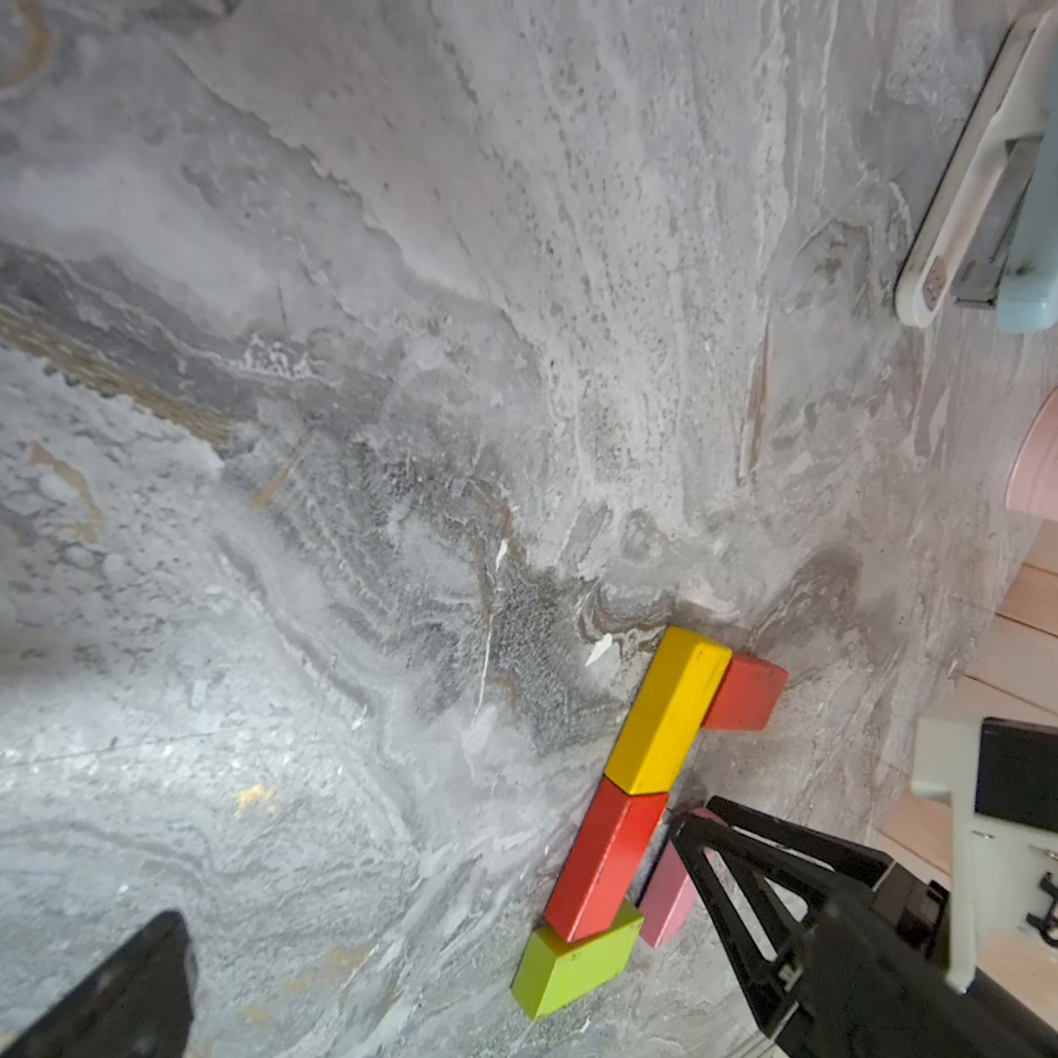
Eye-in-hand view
[INFO] less depth (the light pink block located at (x=665, y=905) vs the yellow block located at (x=691, y=660)): the yellow block
[INFO] depth of the lime green block located at (x=565, y=971): 9.7 inches
[INFO] object length the red block located at (x=622, y=820): 2.3 inches
[INFO] the red block located at (x=622, y=820) depth (from camera): 9.2 inches
[INFO] length (the yellow block located at (x=691, y=660)): 2.3 inches
